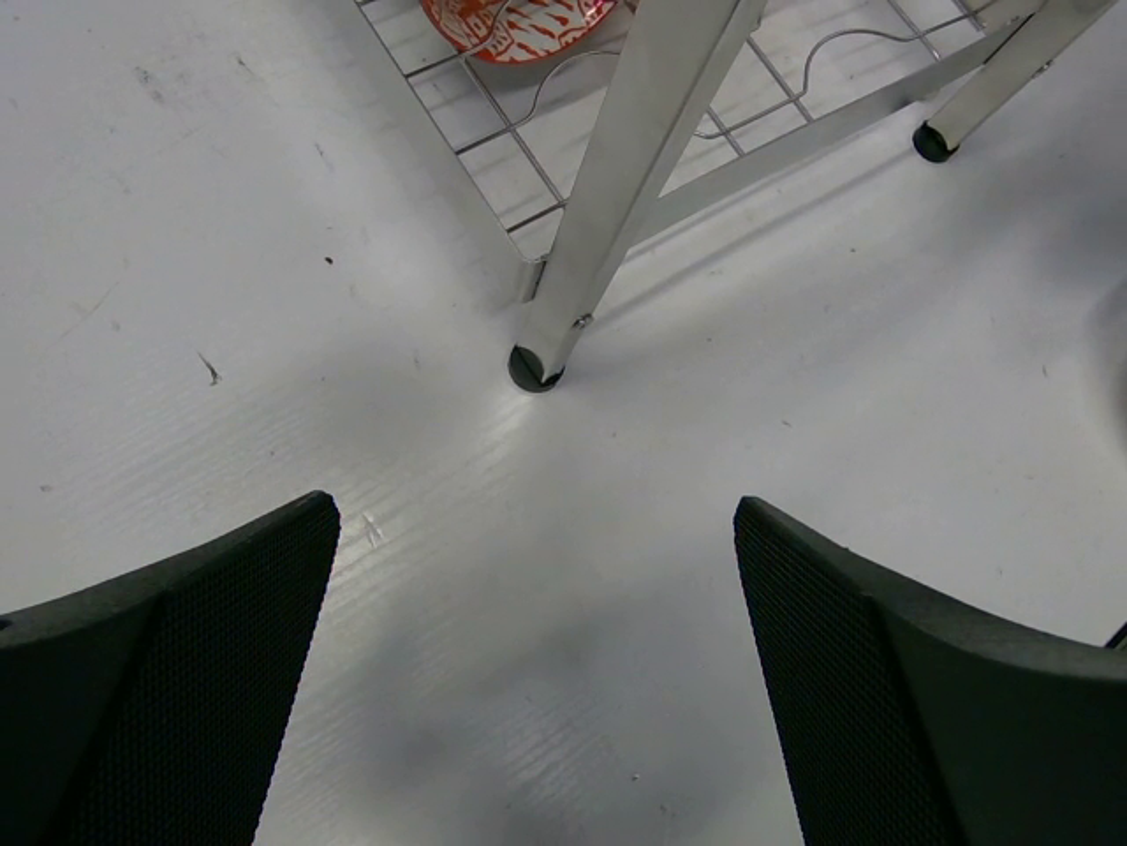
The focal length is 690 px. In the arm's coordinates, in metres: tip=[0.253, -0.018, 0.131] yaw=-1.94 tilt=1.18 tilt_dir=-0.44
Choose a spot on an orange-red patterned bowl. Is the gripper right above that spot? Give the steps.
Orange-red patterned bowl: pixel (534, 30)
Spot straight below the gripper: (490, 563)
Offset right in the image ≈ 0.005 m
Offset up in the image ≈ 0.220 m
Image right, in the arm's axes = (cos(yaw), sin(yaw)) = (cos(-1.94), sin(-1.94)) = (-0.361, -0.933)
Image up, in the arm's axes = (-sin(yaw), cos(yaw)) = (0.933, -0.361)
Move = offset right × image right + offset up × image up = 0.005 × (-0.361, -0.933) + 0.220 × (0.933, -0.361) = (0.203, -0.084) m
Goal = tip + move = (0.253, -0.018) + (0.203, -0.084) = (0.456, -0.102) m
Distance to move = √(0.203² + (-0.084)²) = 0.220 m
Lined up (within 0.02 m)? 0.220 ≥ 0.02, so no
